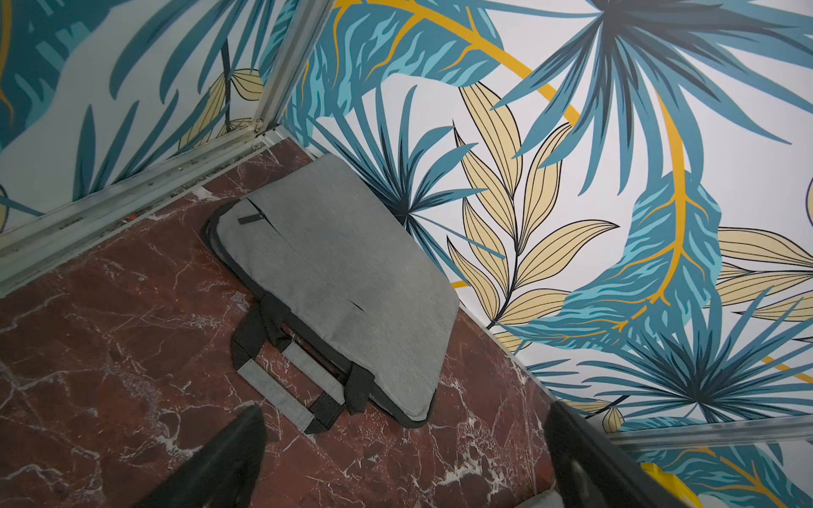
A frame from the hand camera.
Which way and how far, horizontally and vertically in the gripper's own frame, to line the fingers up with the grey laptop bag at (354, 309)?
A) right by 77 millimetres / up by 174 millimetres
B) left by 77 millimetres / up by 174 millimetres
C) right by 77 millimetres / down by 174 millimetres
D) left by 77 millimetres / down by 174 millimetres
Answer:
D)
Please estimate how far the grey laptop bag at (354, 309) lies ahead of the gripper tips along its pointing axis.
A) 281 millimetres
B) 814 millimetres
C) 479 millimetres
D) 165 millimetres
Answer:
A)
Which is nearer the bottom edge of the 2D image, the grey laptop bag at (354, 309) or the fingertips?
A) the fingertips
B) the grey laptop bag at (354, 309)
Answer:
A)
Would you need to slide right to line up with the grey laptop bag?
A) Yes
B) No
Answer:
B)
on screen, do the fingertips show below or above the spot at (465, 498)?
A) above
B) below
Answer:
A)
